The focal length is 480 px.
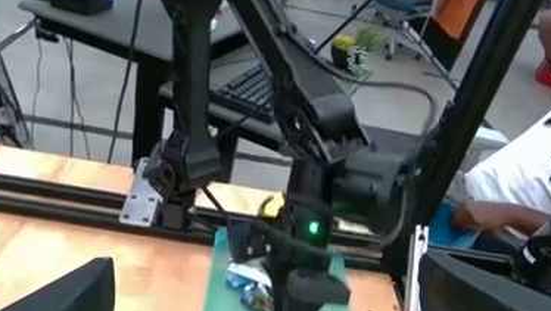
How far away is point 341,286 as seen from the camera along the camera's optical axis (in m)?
0.47

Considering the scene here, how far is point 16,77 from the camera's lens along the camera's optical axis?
282.7 cm

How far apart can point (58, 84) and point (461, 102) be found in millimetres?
2751

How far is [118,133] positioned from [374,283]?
2.06 m

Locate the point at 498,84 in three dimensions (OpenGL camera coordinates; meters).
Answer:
(0.272, 0.086, -0.627)

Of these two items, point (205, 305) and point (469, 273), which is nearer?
point (469, 273)

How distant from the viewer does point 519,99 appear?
13.281 ft

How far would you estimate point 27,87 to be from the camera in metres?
2.75

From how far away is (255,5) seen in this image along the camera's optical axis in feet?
1.72

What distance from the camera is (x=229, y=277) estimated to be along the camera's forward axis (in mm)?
683

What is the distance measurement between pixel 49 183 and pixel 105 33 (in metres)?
0.47

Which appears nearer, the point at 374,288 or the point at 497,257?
the point at 374,288

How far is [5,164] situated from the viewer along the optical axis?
0.79 meters

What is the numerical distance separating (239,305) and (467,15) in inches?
141.63

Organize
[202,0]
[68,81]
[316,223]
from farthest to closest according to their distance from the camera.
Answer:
[68,81] → [202,0] → [316,223]

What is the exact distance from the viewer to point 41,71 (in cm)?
295.1

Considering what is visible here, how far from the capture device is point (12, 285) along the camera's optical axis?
58.8cm

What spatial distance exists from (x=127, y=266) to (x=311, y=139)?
358mm

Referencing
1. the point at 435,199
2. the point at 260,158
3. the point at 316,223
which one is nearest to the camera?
the point at 316,223

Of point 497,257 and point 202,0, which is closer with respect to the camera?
point 202,0

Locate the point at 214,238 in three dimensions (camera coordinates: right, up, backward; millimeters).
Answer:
(-98, -132, -749)

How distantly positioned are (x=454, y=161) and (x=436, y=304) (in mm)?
627

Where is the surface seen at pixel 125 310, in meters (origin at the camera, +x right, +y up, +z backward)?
(-0.198, -0.205, -0.603)
